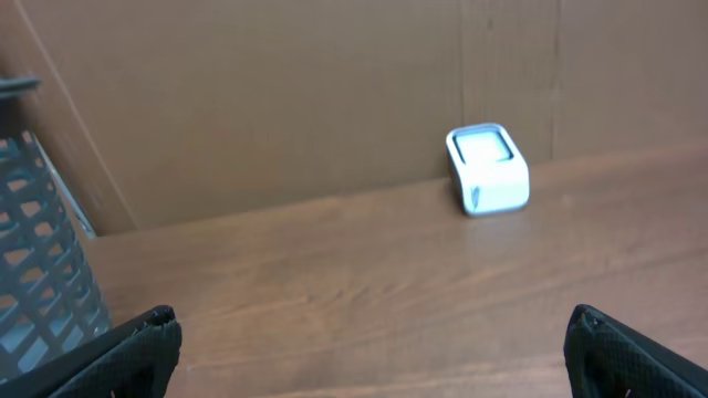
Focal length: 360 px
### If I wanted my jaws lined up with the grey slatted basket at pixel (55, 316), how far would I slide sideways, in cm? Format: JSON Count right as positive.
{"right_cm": -24.5}

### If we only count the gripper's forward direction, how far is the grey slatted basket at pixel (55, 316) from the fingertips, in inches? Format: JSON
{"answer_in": 5.8}

